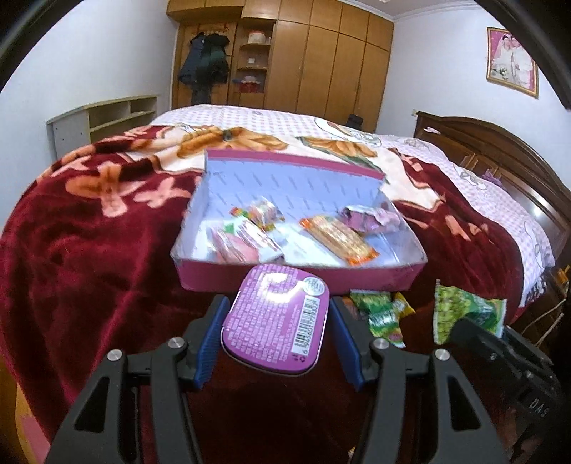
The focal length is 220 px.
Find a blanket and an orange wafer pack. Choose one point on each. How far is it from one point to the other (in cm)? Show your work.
Blanket: at (89, 250), depth ≈ 18.6 cm
Orange wafer pack: at (337, 240), depth ≈ 26.7 cm
Offset across the image ≈ 29.3 cm
Depth offset = 26.7 − 18.6 = 8.1 cm
Distance = √(offset across the image² + depth offset²) = √(29.3² + 8.1²) = 30.4 cm
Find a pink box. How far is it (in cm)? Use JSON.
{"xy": [271, 278], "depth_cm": 11.6}
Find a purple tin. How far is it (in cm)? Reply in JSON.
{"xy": [276, 320], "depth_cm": 9.9}
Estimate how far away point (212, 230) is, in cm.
22.7
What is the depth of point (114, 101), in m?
0.921
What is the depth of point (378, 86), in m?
2.205
